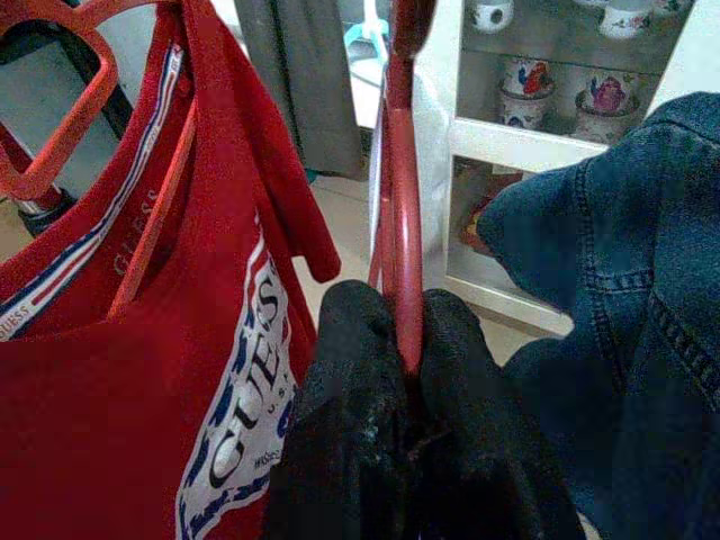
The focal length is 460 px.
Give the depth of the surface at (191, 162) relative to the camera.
9.6 inches or so.
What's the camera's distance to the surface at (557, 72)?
The depth is 28.0 inches.
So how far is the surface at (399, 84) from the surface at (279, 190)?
Looks like 13.0 inches.
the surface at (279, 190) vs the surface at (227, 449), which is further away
The farther one is the surface at (279, 190).
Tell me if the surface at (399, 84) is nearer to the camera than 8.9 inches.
Yes.
